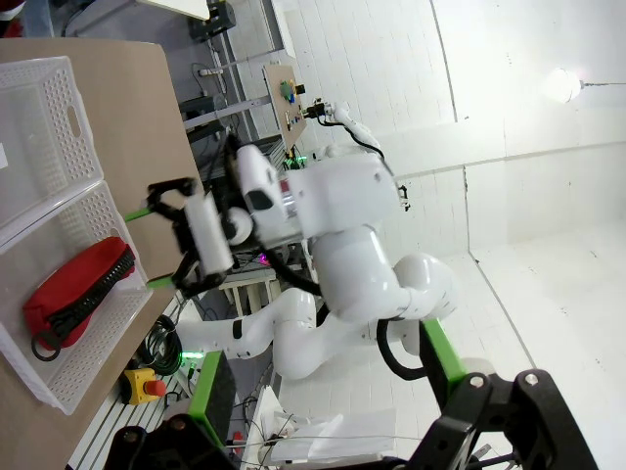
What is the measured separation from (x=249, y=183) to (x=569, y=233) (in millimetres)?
4858

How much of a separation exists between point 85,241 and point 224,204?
0.322 metres

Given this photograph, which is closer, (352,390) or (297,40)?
(352,390)

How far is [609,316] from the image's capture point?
7.676ft

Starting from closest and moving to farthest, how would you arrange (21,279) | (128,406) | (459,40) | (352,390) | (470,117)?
1. (21,279)
2. (128,406)
3. (352,390)
4. (459,40)
5. (470,117)

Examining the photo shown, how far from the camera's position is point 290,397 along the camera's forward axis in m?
2.828

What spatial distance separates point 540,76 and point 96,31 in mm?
4283

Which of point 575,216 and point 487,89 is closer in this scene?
point 487,89

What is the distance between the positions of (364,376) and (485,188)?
2610 millimetres

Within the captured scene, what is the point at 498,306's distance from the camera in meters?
3.099

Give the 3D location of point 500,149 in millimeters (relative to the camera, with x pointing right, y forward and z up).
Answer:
(2164, 3658, 1052)

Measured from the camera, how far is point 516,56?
3.157 m

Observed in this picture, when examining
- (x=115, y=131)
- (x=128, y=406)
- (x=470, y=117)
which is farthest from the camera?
(x=470, y=117)

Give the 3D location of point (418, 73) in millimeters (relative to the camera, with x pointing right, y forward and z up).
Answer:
(1120, 3438, 1786)

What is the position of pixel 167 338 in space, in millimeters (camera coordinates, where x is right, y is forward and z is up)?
(-392, 874, -263)

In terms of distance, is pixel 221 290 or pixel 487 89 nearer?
pixel 221 290

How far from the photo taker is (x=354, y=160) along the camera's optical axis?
409 millimetres

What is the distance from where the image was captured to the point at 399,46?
10.940 feet

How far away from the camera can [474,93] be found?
11.273ft

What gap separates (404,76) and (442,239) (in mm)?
1992

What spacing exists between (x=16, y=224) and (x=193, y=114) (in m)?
2.303

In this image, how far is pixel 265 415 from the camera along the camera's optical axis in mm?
1148

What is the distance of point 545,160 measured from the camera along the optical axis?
3.600 m
